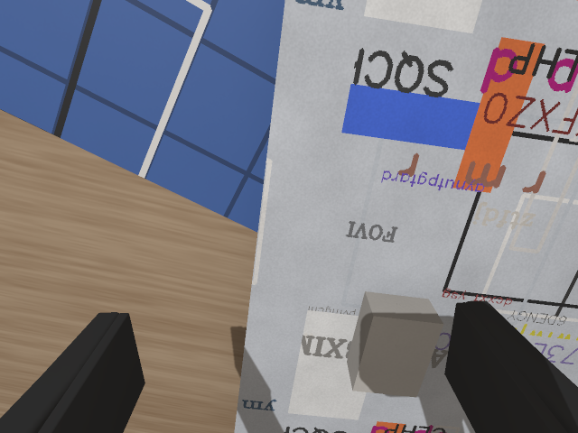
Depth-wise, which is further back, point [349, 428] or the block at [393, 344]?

point [349, 428]

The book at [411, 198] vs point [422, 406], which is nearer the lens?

book at [411, 198]

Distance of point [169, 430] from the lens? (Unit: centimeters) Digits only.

18.7

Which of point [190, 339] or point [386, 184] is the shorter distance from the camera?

point [386, 184]

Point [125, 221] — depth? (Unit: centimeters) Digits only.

14.3

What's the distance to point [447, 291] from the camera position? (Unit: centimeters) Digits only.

13.9

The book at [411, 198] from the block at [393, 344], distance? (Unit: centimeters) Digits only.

5.2

